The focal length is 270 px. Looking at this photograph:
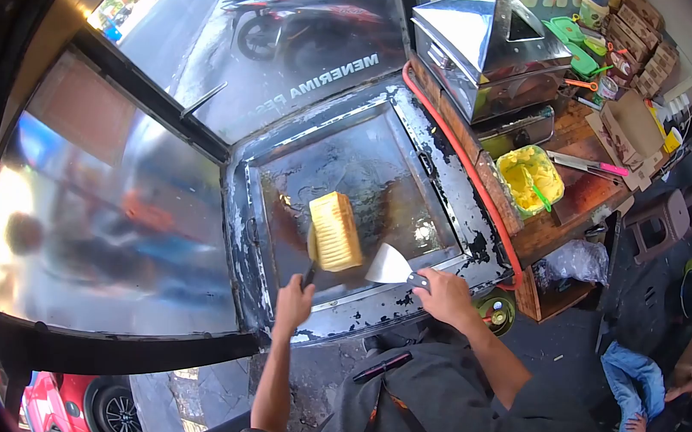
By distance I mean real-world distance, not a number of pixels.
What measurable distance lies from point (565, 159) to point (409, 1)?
1.979 ft

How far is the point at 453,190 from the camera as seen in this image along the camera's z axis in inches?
24.46

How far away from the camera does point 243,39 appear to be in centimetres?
214.2

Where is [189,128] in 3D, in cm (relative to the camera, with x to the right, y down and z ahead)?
(-48.9, -26.4, 68.4)

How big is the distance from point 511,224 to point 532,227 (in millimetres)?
110

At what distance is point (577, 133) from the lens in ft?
1.77

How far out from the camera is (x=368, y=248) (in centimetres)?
65.4

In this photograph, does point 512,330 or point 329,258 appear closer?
point 329,258

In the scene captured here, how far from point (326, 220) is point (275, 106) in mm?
435

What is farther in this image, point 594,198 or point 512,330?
point 512,330

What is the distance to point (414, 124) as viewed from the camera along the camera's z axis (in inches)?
27.96

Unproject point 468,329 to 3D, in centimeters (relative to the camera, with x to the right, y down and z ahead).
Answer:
(19.1, 18.3, 35.9)

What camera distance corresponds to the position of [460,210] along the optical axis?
60.1 cm

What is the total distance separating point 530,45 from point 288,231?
768 millimetres

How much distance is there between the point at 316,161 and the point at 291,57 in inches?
64.25

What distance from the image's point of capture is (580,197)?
48.3 cm

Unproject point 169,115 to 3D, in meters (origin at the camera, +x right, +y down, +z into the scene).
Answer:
(-0.521, -0.284, 0.605)

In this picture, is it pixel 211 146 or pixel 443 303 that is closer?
pixel 443 303

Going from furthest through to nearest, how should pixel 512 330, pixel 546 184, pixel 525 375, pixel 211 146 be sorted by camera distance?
1. pixel 512 330
2. pixel 211 146
3. pixel 546 184
4. pixel 525 375

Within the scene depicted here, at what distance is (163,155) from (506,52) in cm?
107.9

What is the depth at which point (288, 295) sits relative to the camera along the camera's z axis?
0.48 meters

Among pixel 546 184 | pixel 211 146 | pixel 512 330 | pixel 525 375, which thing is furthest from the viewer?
pixel 512 330

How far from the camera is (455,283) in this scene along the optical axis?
0.41 m
